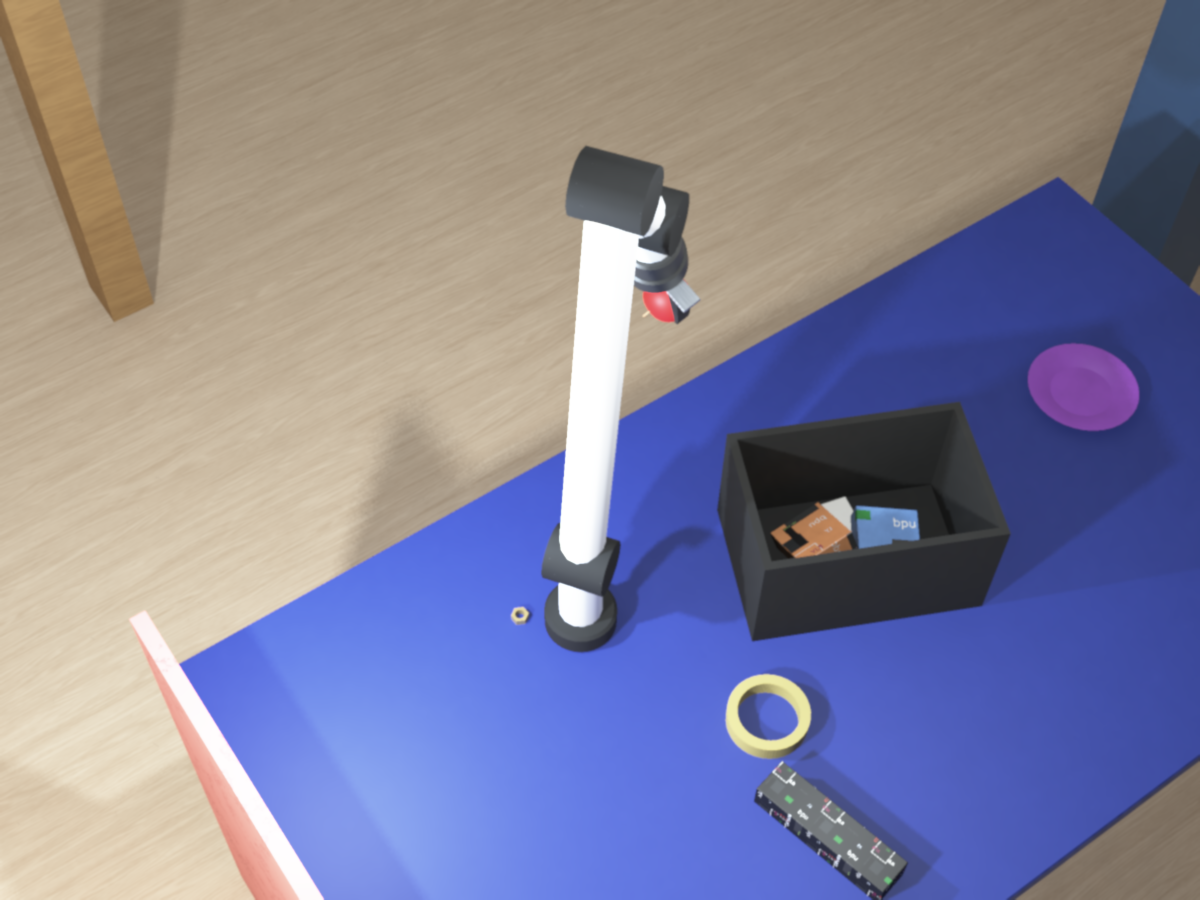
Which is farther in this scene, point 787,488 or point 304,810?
point 787,488

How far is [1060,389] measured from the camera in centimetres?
229.9

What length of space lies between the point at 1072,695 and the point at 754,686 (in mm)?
393

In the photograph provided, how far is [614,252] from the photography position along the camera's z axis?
1.593 metres

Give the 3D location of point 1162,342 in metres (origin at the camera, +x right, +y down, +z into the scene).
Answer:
(0.802, -0.153, 2.356)

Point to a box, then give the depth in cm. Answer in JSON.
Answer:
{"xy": [830, 832], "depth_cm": 187.7}

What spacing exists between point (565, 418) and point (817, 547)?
112.2 centimetres

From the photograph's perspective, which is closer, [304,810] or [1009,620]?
[304,810]

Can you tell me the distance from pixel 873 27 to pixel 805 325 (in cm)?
164.1

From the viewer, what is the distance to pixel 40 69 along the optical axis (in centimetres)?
272.0

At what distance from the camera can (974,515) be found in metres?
2.047

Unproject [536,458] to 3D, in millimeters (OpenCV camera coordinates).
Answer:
(-117, 16, 3053)

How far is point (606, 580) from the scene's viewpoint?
1.943 meters

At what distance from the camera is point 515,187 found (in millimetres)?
3457

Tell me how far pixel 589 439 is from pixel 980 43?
7.659ft

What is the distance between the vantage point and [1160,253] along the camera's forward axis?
120.61 inches

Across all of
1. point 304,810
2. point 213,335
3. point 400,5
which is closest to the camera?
point 304,810

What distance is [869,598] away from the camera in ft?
6.651
